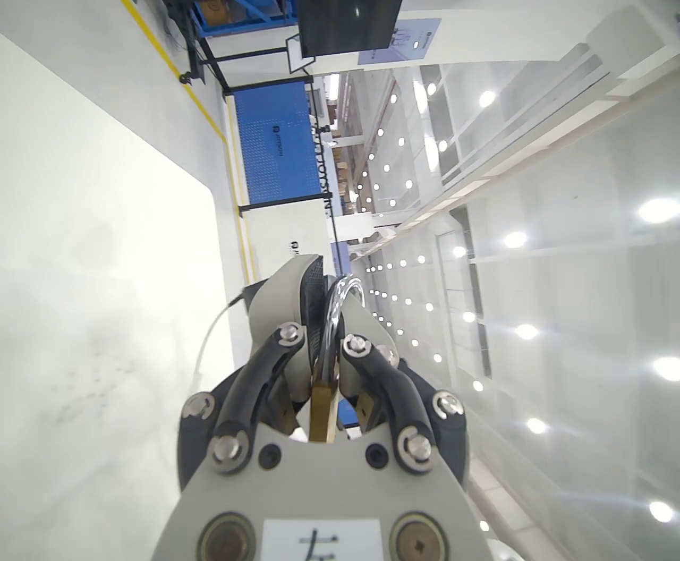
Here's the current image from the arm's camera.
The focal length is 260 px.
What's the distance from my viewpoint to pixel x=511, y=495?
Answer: 17.7 feet
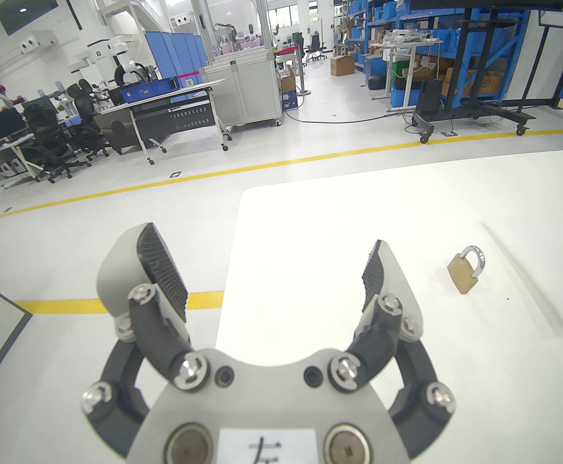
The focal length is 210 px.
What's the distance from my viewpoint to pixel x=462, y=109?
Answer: 6.7 feet
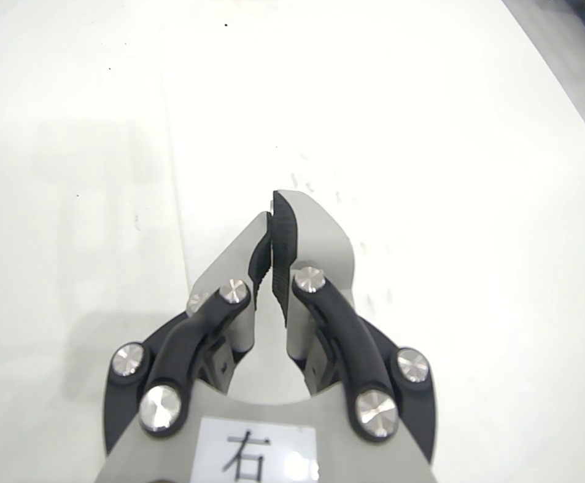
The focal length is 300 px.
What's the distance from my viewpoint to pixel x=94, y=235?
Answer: 0.5 feet
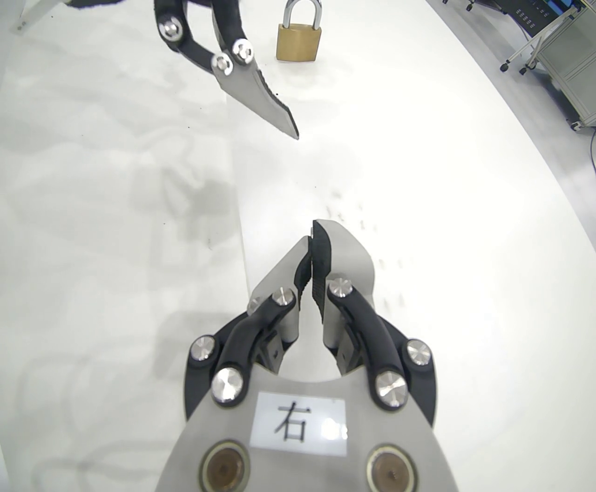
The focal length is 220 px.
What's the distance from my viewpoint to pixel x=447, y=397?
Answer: 0.5 feet
